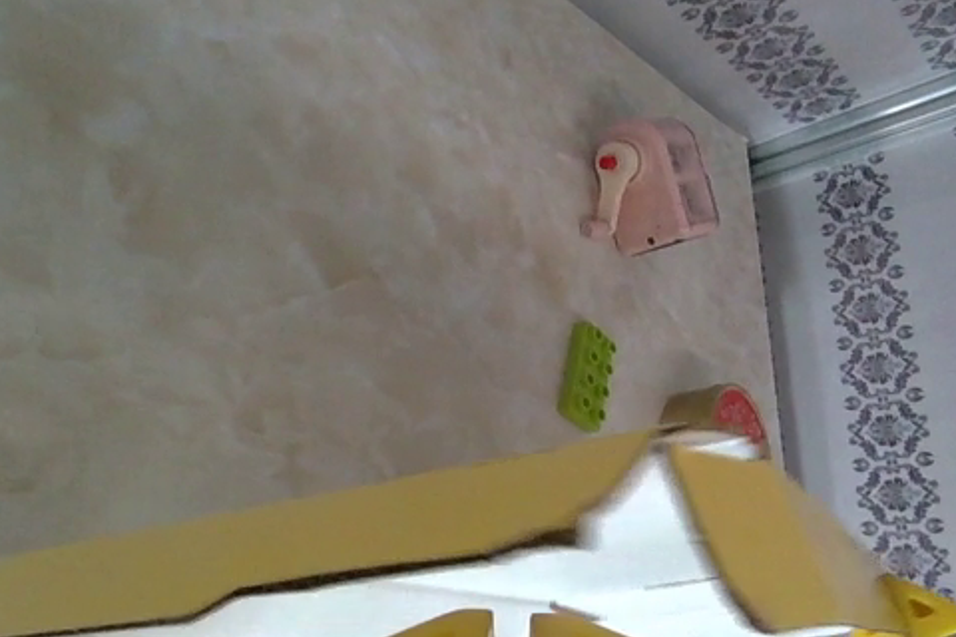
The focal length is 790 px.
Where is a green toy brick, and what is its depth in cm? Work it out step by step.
Pixel: (588, 367)
Opposite edges: (578, 427), (596, 327)
Span in the image = sqrt((596 - 578)^2 + (427 - 327)^2) = 102 px
Real span: about 6.5 cm
Distance = focal length * real span / span in the image = 790 * 6.5 / 102 = 50.3 cm
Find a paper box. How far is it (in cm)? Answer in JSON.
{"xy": [761, 566], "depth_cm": 10.0}
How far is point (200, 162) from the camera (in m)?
0.313
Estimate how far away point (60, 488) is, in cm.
25.4
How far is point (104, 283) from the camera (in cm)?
27.6
